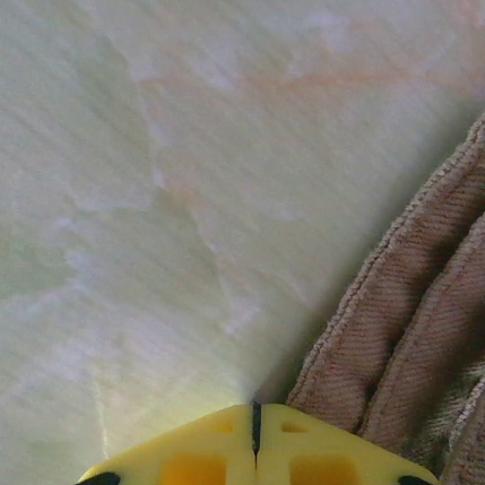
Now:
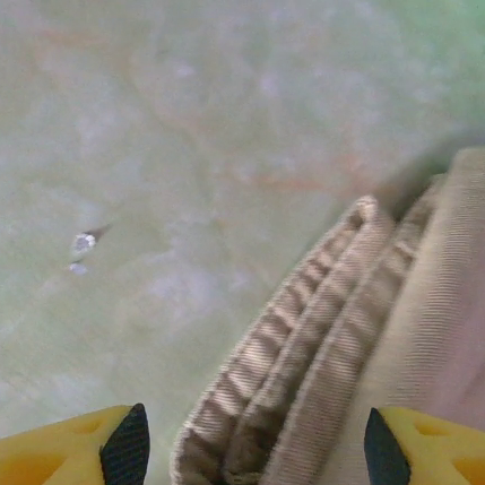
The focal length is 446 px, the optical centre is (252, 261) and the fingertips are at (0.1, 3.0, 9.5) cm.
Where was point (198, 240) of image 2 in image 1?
[131, 245]
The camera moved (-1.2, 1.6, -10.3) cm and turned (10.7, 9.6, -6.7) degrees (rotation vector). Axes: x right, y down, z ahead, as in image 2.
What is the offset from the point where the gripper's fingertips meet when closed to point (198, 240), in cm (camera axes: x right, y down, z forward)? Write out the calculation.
Match in image 1: (131, 245)
Lens distortion: small
Corrected for the turn = (131, 245) rotated by (-10.7, -9.6, 6.7) degrees = (43, 311)
Disparity in x = 43 - 198 = -155 px
Pixels from centre = 43 - 252 = -209 px
Depth = (focal length * move right - pixels from centre * move ahead) / disparity = (446 * (-1.2) - (-209) * (-10.3)) / (-155) = (-535.2 - 2152.7) / (-155) = -2687.9 / (-155) = 17.3 cm
Right of the camera = (x - centre x) * depth / focal length = (198 - 252) * 17.3 / 446 = -2.1 cm
Down from the camera = (y - centre y) * depth / focal length = (240 - 261) * 17.3 / 446 = -0.8 cm
From the fingertips = (right, down, depth) - fingertips = (-2.1, -0.8, 17.3) - (0.1, 3.0, 9.5) = (-2.2, -3.8, 7.8) cm
Between the fingers? no
